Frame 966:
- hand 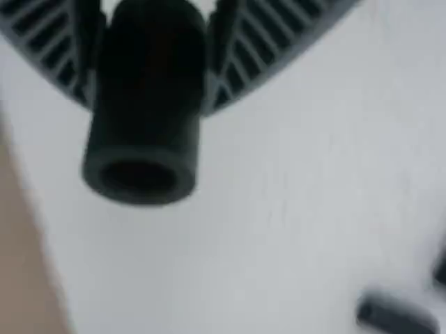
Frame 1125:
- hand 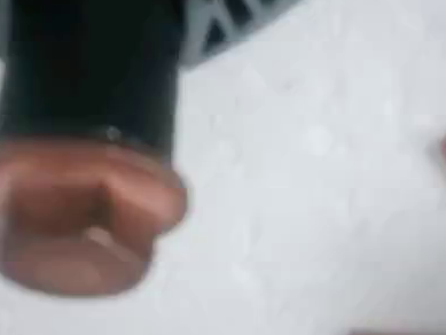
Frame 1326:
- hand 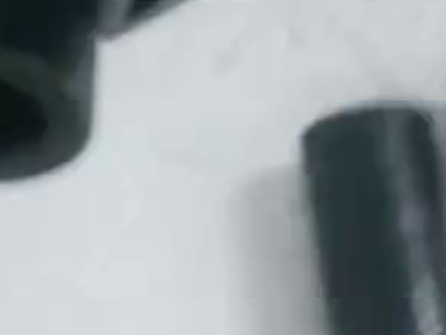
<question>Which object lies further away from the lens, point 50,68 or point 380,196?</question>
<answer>point 380,196</answer>
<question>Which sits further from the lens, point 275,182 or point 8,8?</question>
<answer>point 275,182</answer>
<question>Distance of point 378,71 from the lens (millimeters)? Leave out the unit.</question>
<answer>212</answer>
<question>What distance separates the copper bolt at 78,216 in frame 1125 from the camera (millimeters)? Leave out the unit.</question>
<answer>93</answer>
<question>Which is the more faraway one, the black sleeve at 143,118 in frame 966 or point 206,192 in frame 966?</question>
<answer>point 206,192 in frame 966</answer>
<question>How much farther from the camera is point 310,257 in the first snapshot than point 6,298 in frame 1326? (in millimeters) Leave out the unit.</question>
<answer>50</answer>
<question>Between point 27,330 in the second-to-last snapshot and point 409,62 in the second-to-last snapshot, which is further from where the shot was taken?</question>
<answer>point 409,62 in the second-to-last snapshot</answer>
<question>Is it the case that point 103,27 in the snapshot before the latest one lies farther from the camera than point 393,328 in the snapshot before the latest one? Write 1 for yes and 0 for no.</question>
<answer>0</answer>
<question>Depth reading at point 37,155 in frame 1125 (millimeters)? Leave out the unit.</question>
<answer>93</answer>
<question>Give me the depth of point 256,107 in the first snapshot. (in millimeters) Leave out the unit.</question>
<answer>316</answer>
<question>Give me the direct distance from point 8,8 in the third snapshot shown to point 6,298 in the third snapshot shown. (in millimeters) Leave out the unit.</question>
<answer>133</answer>
